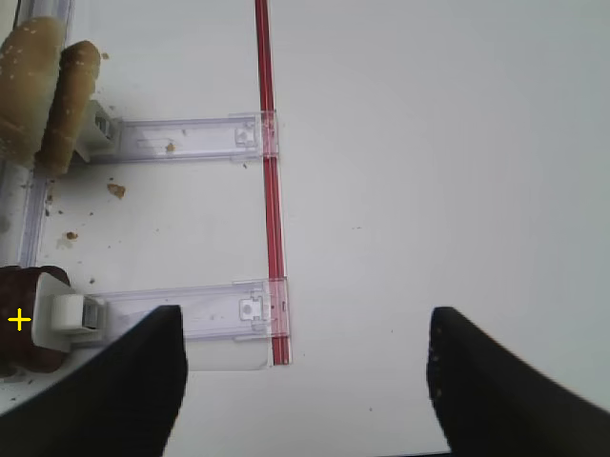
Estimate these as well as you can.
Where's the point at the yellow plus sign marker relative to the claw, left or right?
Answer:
Aligning the TCP with the point at the yellow plus sign marker requires a shift to the left.
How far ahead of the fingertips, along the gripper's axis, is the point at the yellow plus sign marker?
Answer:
Measured along the approach axis, the fingertips are short of the point at the yellow plus sign marker by 4.3 inches.
